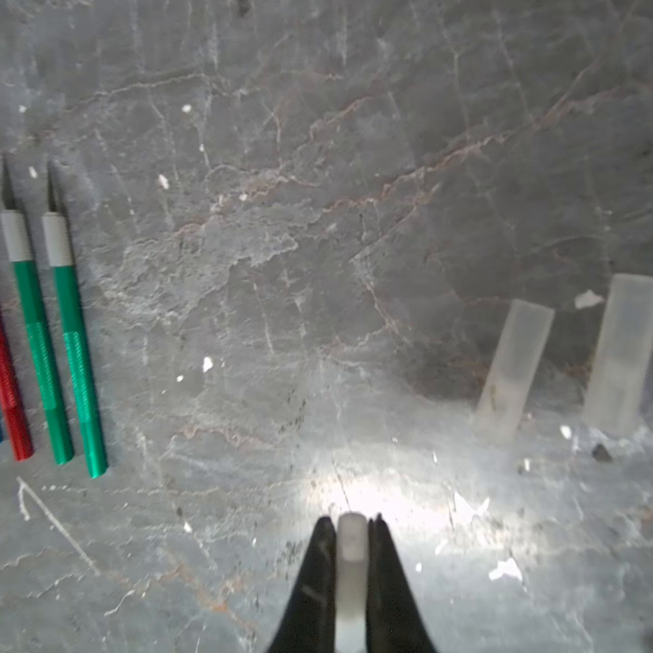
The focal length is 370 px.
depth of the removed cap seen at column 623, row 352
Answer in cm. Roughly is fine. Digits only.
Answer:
10
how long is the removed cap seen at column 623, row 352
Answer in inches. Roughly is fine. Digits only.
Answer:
2
